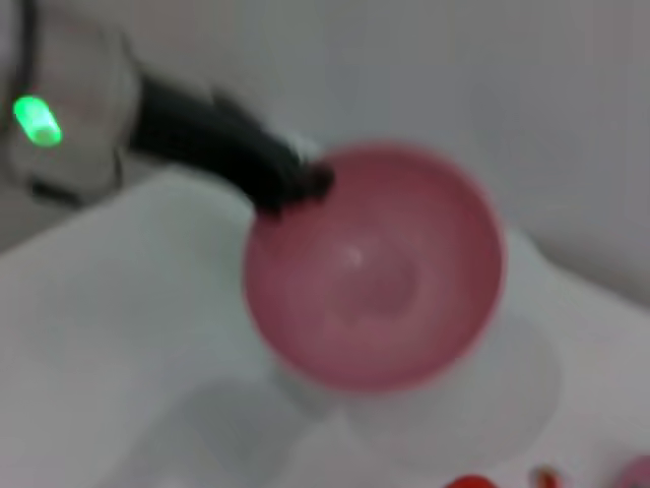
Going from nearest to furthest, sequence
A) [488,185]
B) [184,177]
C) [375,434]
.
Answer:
[375,434], [488,185], [184,177]

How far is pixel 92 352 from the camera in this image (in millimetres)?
539

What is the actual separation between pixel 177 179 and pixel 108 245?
147 millimetres

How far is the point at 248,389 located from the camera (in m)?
0.487

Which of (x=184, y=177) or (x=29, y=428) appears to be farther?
(x=184, y=177)

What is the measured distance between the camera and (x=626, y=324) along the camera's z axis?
1.662 feet

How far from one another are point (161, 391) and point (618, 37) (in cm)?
42.5

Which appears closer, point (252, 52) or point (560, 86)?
point (560, 86)

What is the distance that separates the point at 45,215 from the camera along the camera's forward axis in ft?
2.813

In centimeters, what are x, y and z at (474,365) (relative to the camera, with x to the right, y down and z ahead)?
(11.3, 9.5, 49.1)

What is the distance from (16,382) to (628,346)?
1.656 ft

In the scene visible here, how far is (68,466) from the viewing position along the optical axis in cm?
45.0

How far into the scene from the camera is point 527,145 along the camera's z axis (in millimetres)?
518

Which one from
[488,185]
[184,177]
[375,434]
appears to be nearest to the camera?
[375,434]

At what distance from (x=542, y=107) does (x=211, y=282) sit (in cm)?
34.1

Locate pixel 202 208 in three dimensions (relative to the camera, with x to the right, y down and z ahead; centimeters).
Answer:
(-14.7, -4.2, 69.9)

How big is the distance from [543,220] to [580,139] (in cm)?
8.9

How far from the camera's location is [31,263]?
26.15 inches

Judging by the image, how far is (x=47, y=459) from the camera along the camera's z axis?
46.2 centimetres

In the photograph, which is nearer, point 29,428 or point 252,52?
point 29,428

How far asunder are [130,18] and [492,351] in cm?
70.4

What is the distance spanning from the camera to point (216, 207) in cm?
69.8

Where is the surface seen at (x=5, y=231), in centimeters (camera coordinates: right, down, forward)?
(-44.4, -1.9, 84.6)
